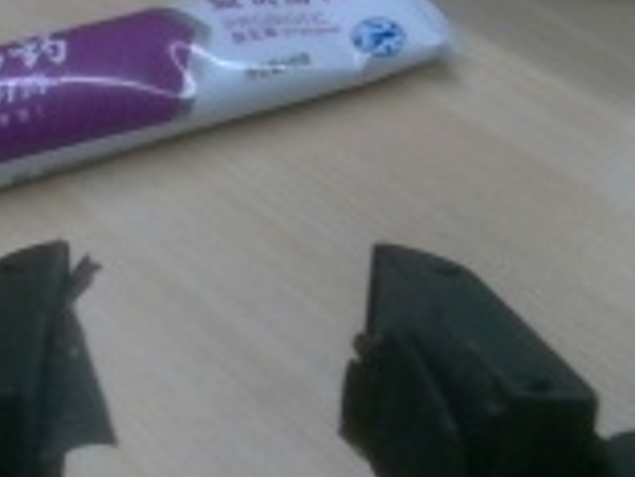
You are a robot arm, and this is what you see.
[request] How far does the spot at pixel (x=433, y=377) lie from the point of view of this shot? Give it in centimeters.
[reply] ~8.7 cm.
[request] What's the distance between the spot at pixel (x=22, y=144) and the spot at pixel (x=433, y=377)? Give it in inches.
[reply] ~5.1 in.
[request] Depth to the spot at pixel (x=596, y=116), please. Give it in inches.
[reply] ~9.0 in.
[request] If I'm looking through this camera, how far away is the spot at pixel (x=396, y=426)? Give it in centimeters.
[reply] ~9.2 cm.
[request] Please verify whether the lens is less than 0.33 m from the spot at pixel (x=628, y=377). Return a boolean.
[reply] True
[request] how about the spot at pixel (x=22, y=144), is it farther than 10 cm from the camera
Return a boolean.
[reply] True
